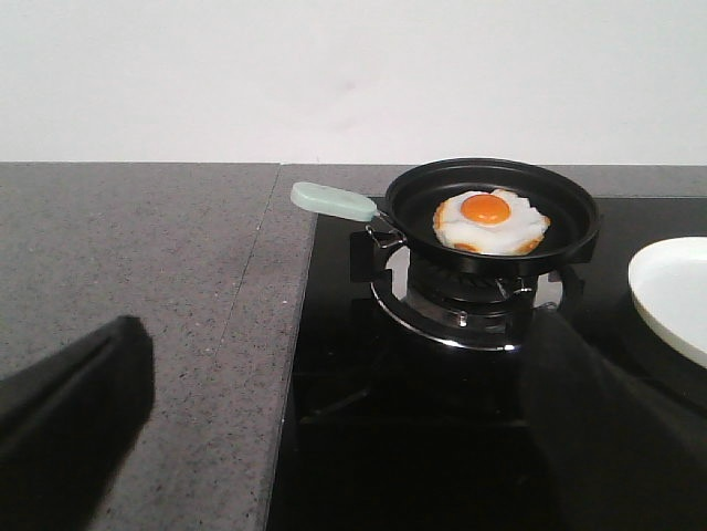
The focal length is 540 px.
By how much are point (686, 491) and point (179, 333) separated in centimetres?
41.4

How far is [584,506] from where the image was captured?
0.271 feet

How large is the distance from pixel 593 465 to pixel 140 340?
0.07m

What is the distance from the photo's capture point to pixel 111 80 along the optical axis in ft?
2.17

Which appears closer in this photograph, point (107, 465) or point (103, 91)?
point (107, 465)

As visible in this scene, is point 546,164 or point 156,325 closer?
point 156,325

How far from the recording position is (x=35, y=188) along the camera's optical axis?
2.147 feet

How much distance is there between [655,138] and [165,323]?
2.047 ft

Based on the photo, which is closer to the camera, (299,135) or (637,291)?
(637,291)

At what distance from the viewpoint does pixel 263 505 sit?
1.025 ft

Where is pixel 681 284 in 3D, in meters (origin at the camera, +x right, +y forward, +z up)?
(0.277, 0.464, -0.037)

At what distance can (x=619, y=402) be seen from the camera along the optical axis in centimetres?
7.8

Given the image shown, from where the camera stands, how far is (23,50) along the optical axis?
643 mm

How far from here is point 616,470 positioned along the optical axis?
0.252ft

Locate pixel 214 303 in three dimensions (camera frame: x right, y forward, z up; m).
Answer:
(-0.121, 0.468, -0.054)

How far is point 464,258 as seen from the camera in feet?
1.22

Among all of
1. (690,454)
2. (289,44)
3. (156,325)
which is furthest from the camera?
(289,44)

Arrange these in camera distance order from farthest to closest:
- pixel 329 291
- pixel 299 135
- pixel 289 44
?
1. pixel 299 135
2. pixel 289 44
3. pixel 329 291

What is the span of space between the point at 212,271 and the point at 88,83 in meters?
0.33

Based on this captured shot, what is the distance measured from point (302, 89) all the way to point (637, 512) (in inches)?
25.22

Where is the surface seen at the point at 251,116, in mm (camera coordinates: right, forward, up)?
(-130, 685, 157)

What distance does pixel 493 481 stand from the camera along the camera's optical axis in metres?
0.32

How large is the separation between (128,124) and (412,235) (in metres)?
0.47
